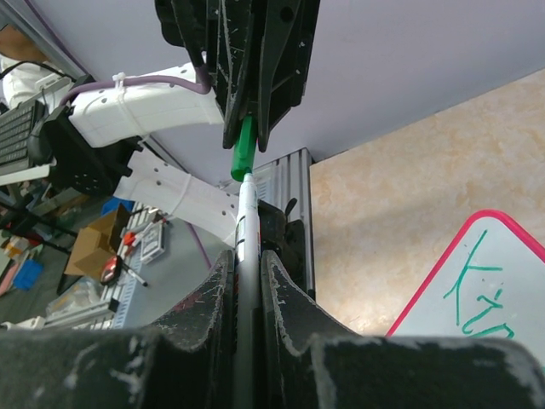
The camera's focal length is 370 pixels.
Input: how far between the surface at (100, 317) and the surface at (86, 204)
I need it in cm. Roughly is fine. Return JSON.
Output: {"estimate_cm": 283}
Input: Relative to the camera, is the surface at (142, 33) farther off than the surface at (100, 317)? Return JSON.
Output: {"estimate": false}
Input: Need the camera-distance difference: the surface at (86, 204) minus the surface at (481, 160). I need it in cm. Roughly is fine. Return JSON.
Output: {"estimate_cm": 278}
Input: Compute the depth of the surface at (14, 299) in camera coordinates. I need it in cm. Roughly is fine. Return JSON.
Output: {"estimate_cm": 318}
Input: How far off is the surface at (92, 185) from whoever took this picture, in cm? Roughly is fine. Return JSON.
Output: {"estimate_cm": 46}
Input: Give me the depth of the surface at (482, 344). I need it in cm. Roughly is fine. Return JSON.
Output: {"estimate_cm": 3}
